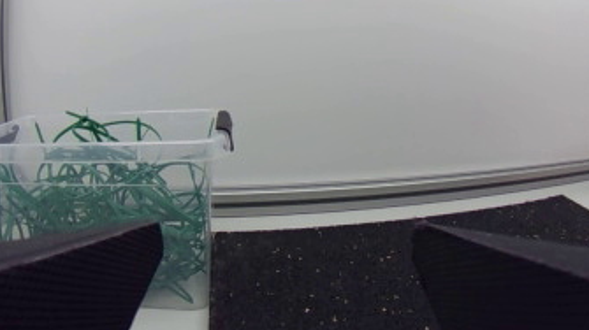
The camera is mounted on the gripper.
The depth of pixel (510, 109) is 0.693 meters.
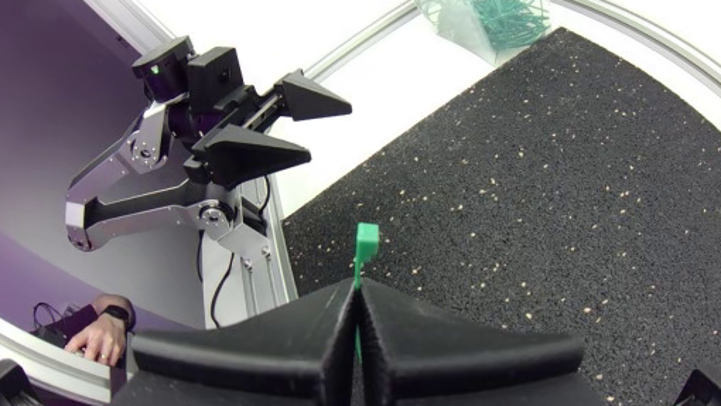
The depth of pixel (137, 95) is 2.029 meters.
